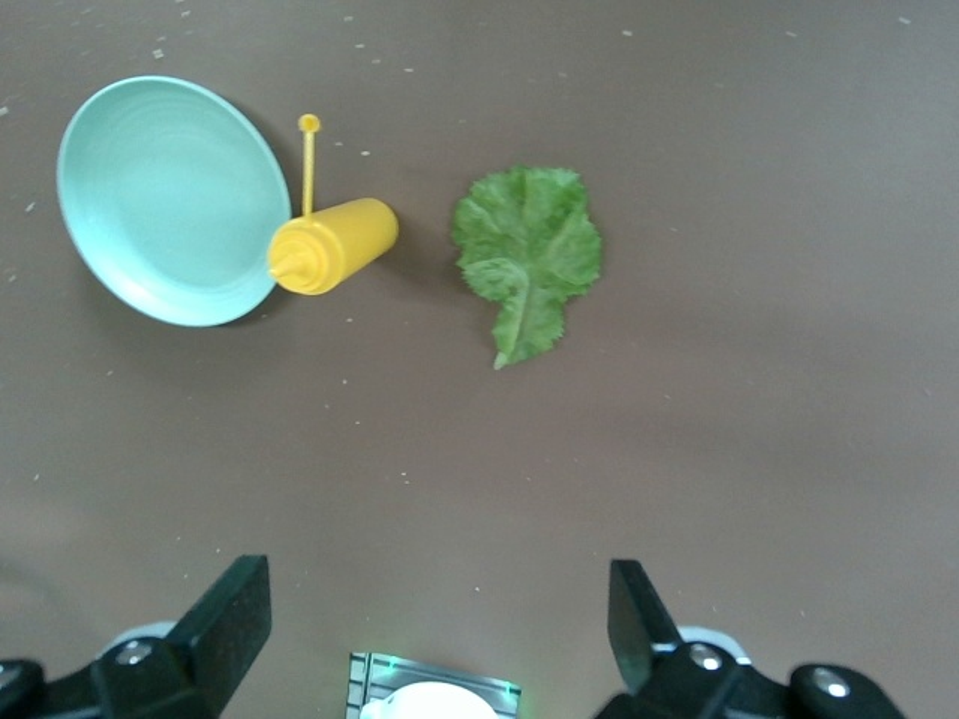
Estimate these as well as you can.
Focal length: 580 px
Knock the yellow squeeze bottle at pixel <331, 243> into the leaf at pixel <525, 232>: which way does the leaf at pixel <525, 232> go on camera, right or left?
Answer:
right
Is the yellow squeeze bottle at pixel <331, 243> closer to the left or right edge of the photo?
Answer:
left
